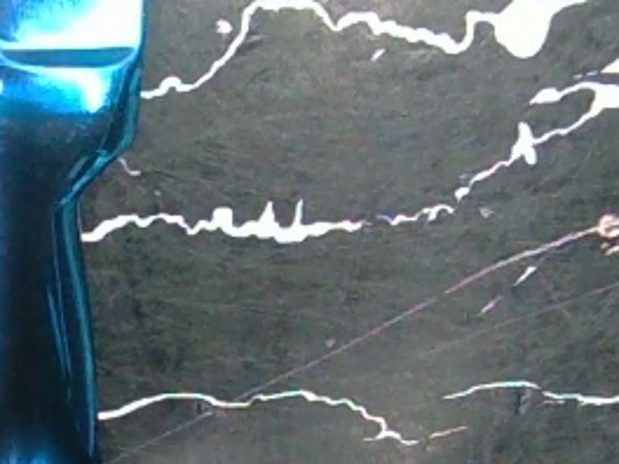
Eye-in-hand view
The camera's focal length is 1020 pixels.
[request] The point at (378, 392) to the point at (521, 5), how far? In centimetres, please. Leave out the unit.
[reply] 5
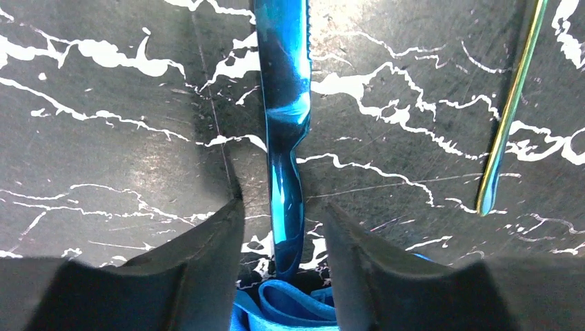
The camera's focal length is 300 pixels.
[request] The point at (323, 249) to the point at (537, 27), how far? In centimetres, please. Leave out the unit.
[reply] 15
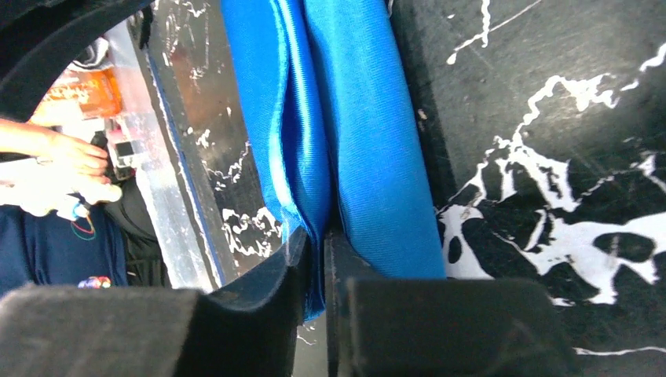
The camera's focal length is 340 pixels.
[request] The point at (217, 66) to the point at (376, 47), how far? In centimetres, please. Leave out the unit.
[reply] 15
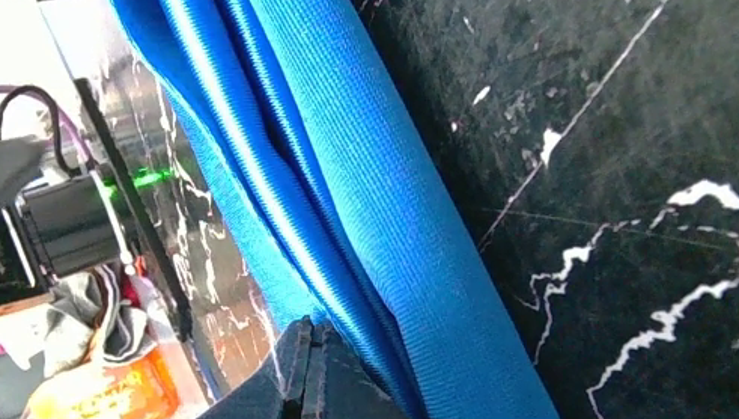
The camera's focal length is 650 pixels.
[request] The point at (429, 330) to the point at (387, 333), how far? In centimetres, please. Leave out the unit.
[reply] 2
